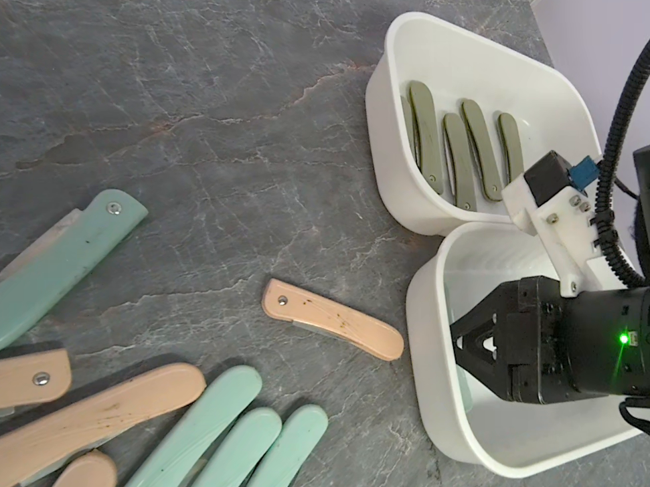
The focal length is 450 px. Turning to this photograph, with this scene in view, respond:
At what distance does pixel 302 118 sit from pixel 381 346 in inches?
6.73

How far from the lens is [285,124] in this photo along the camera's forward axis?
0.36 meters

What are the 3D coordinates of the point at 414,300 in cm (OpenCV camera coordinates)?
(6.4, 3.8, 31.4)

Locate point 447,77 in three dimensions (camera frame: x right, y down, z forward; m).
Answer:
(0.115, -0.146, 0.418)

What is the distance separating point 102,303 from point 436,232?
214 mm

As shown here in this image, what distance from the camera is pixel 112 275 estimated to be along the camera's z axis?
283mm

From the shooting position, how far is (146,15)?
345 mm

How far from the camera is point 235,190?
326 mm

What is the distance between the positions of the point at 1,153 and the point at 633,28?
62.6 centimetres

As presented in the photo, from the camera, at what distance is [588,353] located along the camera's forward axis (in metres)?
0.19

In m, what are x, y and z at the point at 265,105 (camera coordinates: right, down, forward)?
(-0.038, -0.092, 0.356)

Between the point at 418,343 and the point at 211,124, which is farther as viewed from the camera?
the point at 211,124

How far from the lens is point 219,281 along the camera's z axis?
301 mm

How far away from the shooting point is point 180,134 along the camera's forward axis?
1.065ft

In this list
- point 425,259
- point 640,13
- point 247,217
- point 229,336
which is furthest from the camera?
point 640,13

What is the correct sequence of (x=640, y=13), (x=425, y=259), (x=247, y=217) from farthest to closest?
(x=640, y=13) → (x=425, y=259) → (x=247, y=217)

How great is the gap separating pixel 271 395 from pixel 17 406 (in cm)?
11.1

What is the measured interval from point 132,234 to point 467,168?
0.26m

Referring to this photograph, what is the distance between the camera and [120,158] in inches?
12.07

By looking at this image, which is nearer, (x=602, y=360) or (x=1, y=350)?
(x=602, y=360)

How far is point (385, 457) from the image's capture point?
0.974 feet

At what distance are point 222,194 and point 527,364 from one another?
21.4cm

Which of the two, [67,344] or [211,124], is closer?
[67,344]
